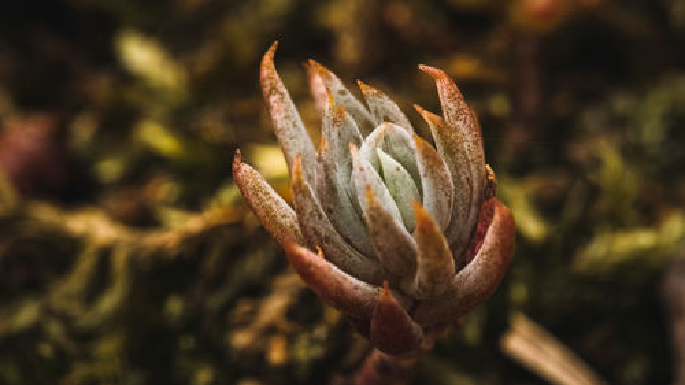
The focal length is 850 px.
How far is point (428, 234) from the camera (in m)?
0.071
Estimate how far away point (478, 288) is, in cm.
7.5
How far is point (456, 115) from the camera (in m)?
0.079
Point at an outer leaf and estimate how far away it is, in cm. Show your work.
Pixel: (467, 141)
Opposite edges: (441, 70), (462, 251)
Size in pixels = √((462 - 441)² + (251 - 70)²) = 182 px
True size ≈ 1.7 cm
Distance = focal length · true size / size in pixels = 850 · 1.7 / 182 = 7.9 cm
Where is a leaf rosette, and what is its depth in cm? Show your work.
Pixel: (384, 207)
Opposite edges: (263, 56), (469, 311)
Size in pixels = √((469 - 263)² + (311 - 56)²) = 328 px
True size ≈ 3.0 cm
Distance = focal length · true size / size in pixels = 850 · 3.0 / 328 = 7.8 cm
